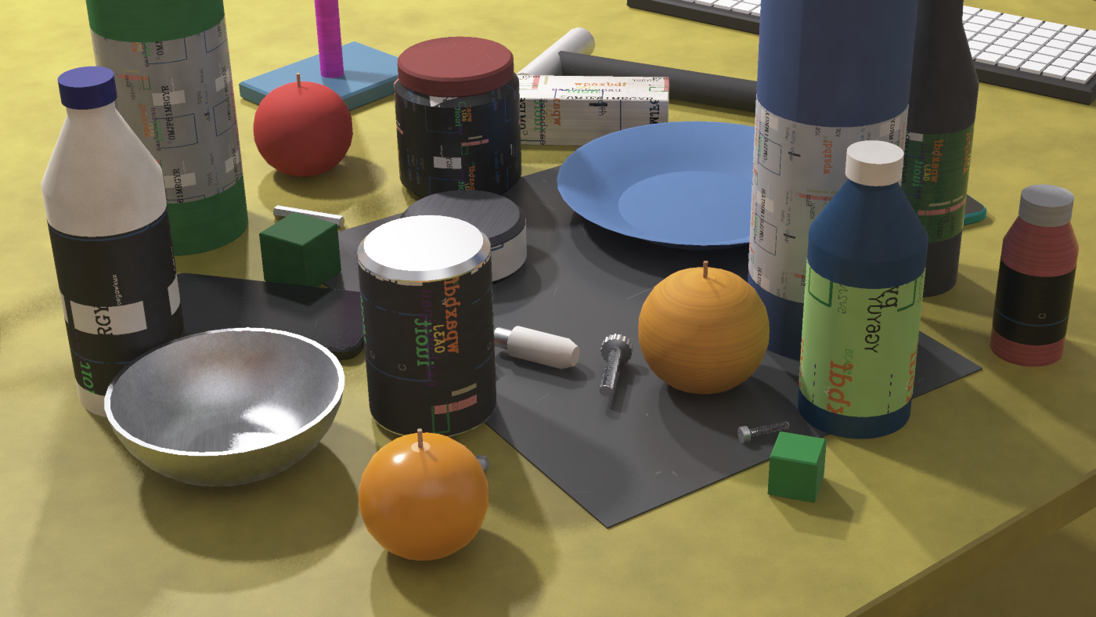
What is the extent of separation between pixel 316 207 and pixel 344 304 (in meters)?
0.164

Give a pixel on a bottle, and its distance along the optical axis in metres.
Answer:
(1036, 279), 1.020 metres

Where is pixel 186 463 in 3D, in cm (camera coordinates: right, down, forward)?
(-18.9, 8.1, 91.0)

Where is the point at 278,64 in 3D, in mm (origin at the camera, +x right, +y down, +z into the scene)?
(-231, -209, 1493)

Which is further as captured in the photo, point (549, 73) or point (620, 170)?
point (549, 73)

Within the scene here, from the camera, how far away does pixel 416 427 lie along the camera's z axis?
980 mm

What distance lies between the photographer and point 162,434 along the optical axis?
3.231 feet

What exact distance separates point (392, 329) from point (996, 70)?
68.1cm

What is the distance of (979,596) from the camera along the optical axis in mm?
2003

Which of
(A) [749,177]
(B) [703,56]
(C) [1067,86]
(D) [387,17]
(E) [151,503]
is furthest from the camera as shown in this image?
(D) [387,17]

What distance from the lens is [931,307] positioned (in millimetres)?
1113

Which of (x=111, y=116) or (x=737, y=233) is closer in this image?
(x=111, y=116)

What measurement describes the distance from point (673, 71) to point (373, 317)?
0.520 metres

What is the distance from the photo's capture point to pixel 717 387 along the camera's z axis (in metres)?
1.002

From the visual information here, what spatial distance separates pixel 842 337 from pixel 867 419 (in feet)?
0.177

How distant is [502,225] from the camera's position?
1144mm

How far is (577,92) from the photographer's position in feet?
4.360

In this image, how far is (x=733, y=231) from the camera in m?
1.198

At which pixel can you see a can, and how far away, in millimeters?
(428, 325), 947 millimeters
